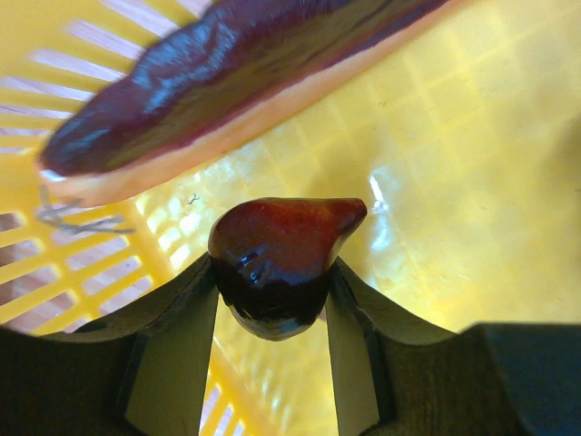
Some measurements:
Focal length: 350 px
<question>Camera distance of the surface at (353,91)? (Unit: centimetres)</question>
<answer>~19 centimetres</answer>
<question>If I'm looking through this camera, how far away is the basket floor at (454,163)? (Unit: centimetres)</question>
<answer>~19 centimetres</answer>
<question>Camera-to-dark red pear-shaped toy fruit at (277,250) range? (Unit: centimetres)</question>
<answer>~12 centimetres</answer>
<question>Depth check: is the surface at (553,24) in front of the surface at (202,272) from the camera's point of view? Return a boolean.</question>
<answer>false</answer>
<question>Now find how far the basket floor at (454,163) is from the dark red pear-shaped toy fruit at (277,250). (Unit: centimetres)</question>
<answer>~13 centimetres</answer>
